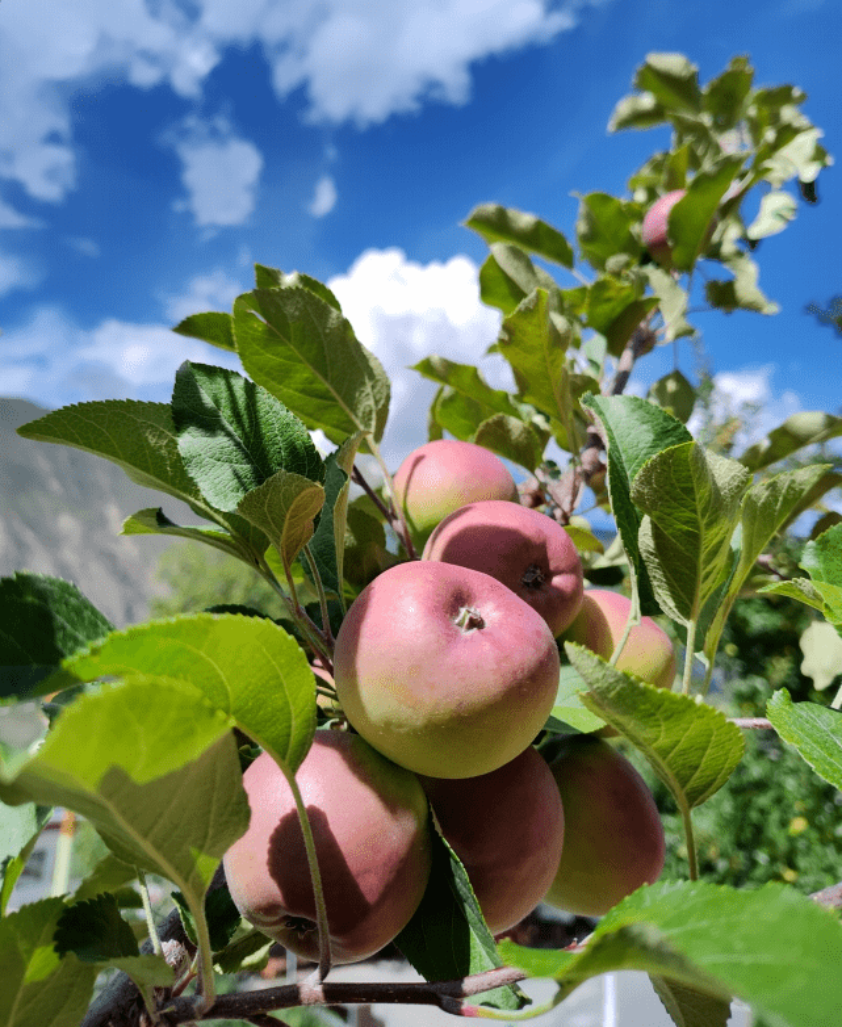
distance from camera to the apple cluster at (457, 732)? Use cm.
28.2
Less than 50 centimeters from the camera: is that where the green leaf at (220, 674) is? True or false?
True.
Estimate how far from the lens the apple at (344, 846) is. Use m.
0.286
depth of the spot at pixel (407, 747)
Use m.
0.290
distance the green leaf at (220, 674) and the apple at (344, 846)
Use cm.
8.1
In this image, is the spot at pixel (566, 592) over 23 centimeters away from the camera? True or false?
True.
